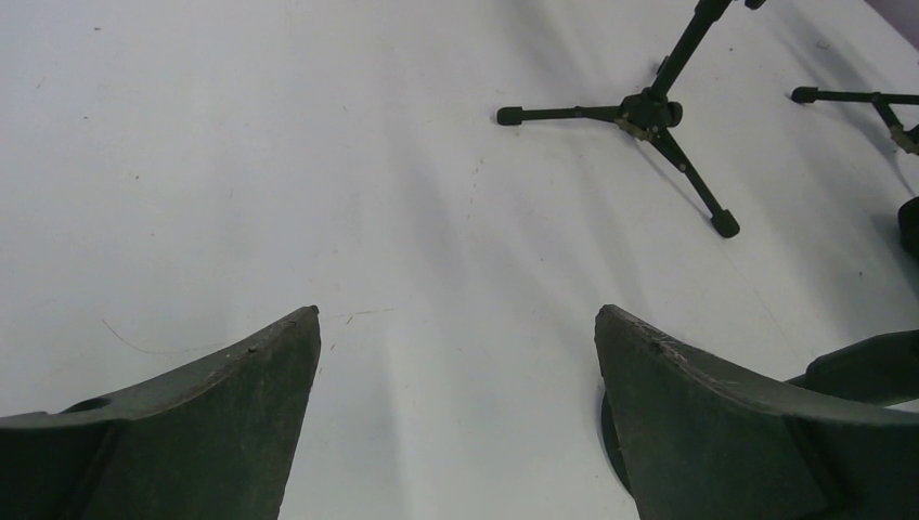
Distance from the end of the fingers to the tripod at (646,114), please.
31.3 centimetres
